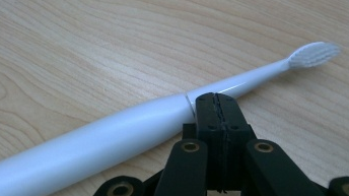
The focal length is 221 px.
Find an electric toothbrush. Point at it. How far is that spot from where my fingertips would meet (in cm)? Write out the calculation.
Where the fingertips would meet: at (212, 110), depth ≈ 11.2 cm
Electric toothbrush: at (108, 133), depth ≈ 11.0 cm
Ahead = object depth − fingertip depth = 11.0 − 11.2 = -0.2 cm
Right of the fingertips ≈ -5.3 cm
Down from the fingertips ≈ 1.2 cm
Distance = √(ahead² + right² + down²) = √((-0.2)² + (-5.3)² + 1.2²) = 5.4 cm
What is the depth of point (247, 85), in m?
0.10
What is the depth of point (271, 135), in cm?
11.8
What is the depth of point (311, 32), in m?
0.14
